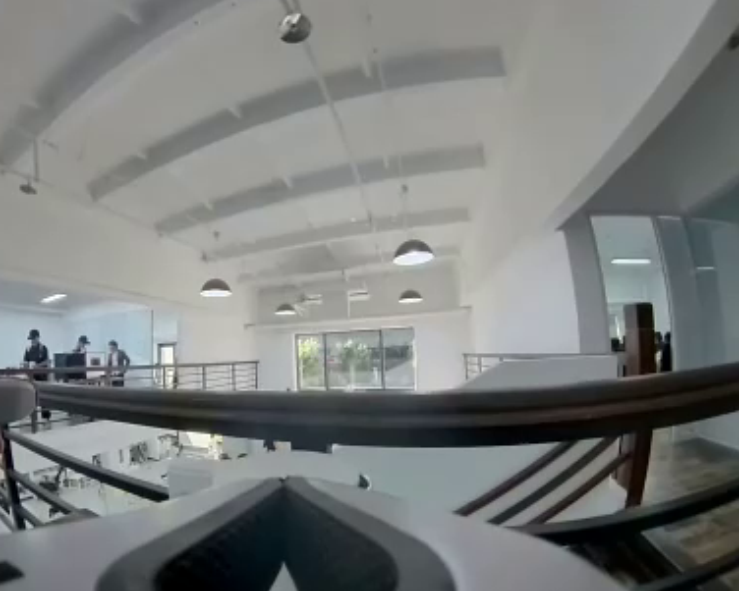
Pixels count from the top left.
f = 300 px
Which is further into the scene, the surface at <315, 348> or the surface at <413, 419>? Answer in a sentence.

Of the two, the surface at <315, 348> and the surface at <413, 419>, the farther is the surface at <315, 348>.

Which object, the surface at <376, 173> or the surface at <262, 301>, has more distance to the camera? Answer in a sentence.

Looking at the surface at <376, 173> and the surface at <262, 301>, the one further back is the surface at <262, 301>.

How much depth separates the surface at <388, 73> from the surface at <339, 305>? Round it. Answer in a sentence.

The depth of the surface at <339, 305> exceeds that of the surface at <388, 73> by 4.0 meters.

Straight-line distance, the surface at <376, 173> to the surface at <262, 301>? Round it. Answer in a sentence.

Measured in 3D, the distance from the surface at <376, 173> to the surface at <262, 301> is 4.1 meters.

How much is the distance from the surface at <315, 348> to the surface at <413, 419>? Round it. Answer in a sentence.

The surface at <315, 348> and the surface at <413, 419> sit about 6.5 meters from each other.

